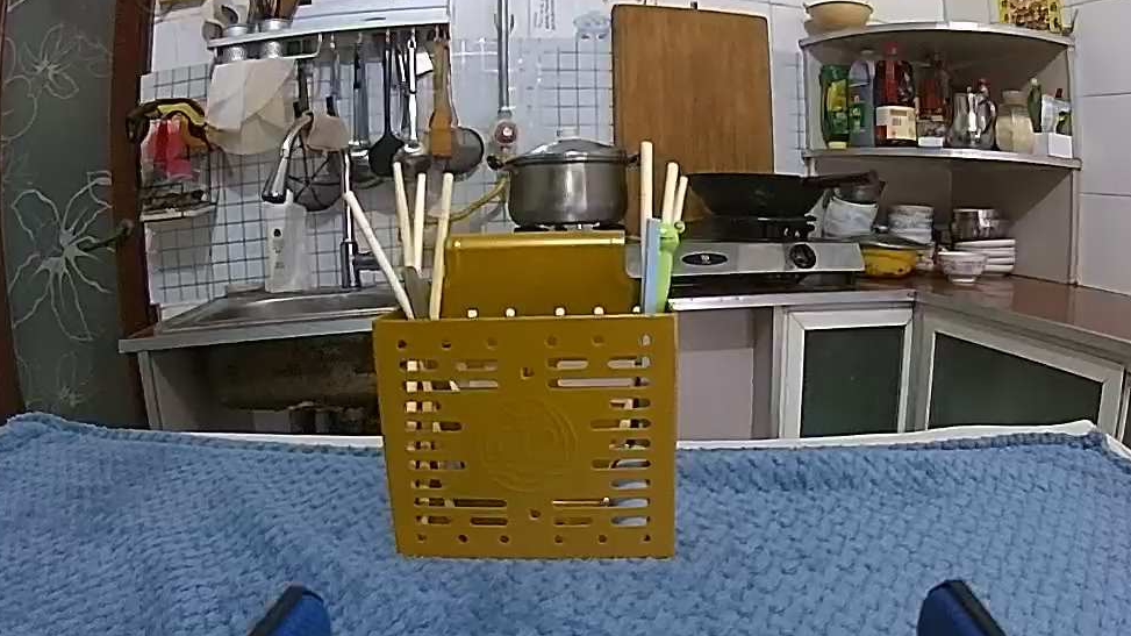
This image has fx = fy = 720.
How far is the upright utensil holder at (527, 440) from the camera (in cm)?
37.0
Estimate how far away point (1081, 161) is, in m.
1.478
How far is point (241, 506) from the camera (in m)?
0.418
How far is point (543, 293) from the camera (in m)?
0.415
